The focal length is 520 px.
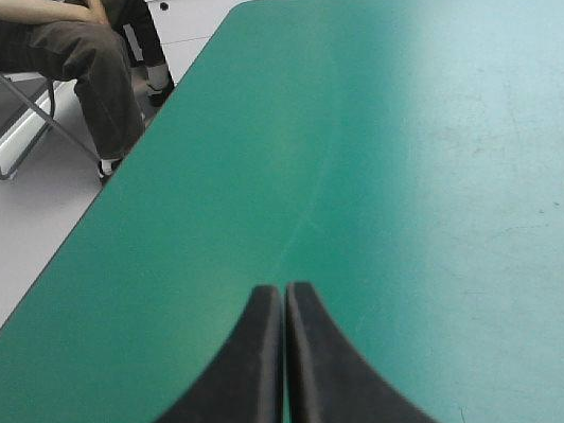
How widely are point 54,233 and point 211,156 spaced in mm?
1440

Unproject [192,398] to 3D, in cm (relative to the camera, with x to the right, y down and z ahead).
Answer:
(-1.3, 2.6, 7.5)

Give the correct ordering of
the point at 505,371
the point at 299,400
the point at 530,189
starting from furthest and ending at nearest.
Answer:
1. the point at 530,189
2. the point at 505,371
3. the point at 299,400

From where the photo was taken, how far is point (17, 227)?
1806 mm

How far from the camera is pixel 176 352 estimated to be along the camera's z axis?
33.8 cm

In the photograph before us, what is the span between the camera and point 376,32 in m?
0.633

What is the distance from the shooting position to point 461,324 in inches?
12.74

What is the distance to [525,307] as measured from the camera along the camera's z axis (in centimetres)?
32.7

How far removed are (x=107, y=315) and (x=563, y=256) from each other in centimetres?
30.9

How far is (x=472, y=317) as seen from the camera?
1.073 ft

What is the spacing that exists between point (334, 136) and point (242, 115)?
0.352 feet

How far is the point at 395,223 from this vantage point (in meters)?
0.393

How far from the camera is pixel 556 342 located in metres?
0.307

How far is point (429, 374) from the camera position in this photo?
0.997 ft

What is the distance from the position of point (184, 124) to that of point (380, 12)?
31.7cm

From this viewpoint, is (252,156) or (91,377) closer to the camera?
(91,377)

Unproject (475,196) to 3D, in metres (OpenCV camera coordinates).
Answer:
(0.147, -0.012, 0.402)

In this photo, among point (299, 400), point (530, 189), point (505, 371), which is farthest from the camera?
point (530, 189)

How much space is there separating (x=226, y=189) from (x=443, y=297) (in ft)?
0.662

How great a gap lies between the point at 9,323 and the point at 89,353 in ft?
0.245

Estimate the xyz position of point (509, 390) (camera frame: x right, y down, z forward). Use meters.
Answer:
(0.122, 0.096, 0.291)

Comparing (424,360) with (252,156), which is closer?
(424,360)

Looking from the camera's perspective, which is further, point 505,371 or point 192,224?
point 192,224
